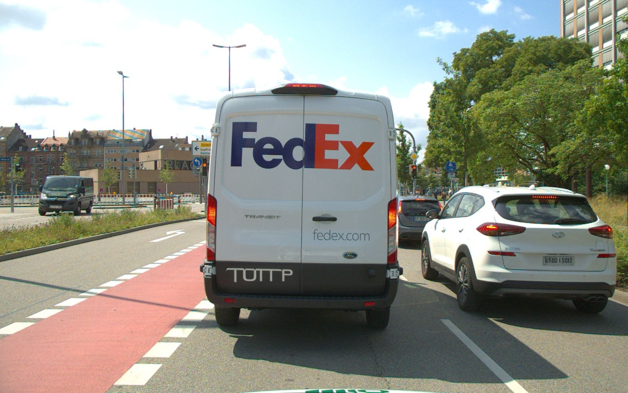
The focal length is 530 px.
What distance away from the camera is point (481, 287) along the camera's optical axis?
6645 mm

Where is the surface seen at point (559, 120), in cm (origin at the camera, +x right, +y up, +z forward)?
(1353, 390, 2977)

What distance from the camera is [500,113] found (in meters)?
31.6

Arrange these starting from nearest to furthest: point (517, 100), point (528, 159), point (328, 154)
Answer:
point (328, 154)
point (517, 100)
point (528, 159)

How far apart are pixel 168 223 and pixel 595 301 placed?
18.9 metres

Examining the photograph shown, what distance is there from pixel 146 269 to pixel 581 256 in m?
7.65

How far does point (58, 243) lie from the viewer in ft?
45.0

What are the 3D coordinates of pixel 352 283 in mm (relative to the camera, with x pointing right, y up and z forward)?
(313, -816, 5040)

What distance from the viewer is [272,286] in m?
5.09

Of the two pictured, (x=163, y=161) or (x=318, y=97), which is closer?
(x=318, y=97)

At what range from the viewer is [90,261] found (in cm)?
1119

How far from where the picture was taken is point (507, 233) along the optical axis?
639 centimetres

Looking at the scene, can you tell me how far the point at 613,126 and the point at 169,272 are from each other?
15.2m

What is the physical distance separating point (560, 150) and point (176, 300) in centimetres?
2529

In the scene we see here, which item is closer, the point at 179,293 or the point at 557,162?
the point at 179,293

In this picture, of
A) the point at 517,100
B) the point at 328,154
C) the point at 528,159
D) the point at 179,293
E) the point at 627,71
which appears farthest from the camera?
the point at 528,159

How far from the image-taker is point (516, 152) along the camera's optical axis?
3116 cm

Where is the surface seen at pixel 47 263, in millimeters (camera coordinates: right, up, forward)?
(-5646, -1385, 10995)

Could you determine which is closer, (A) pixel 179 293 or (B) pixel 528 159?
(A) pixel 179 293

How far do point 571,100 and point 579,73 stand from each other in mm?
2364

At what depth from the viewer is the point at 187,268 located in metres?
10.6

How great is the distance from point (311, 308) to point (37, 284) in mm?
5536

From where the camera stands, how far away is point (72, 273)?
956 centimetres
